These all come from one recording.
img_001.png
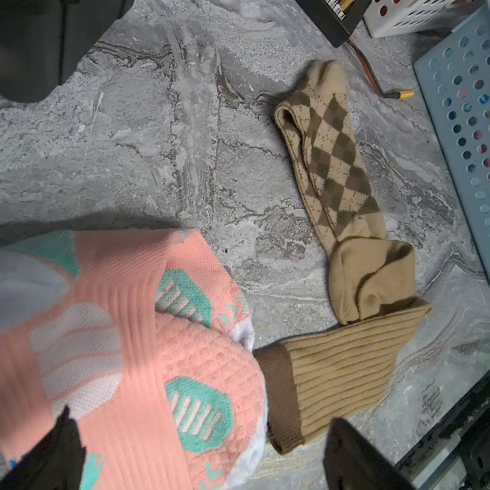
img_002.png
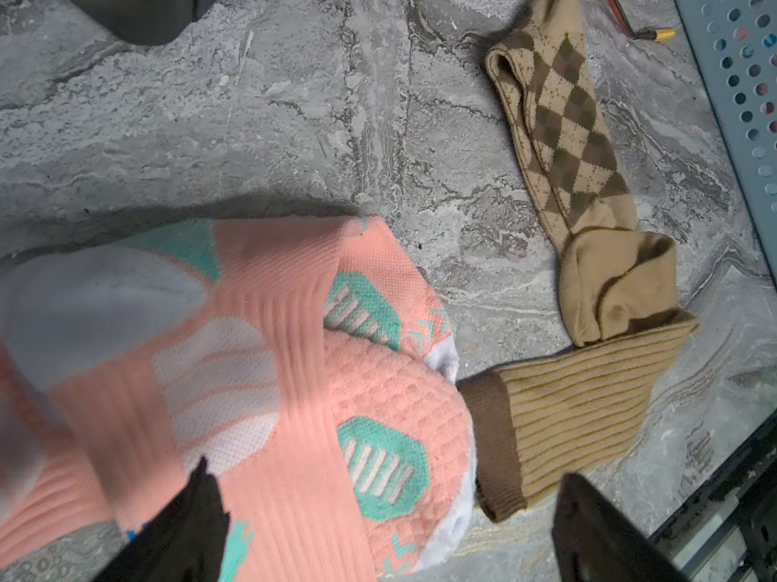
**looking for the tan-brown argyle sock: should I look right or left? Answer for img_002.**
right

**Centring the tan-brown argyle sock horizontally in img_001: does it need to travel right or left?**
left

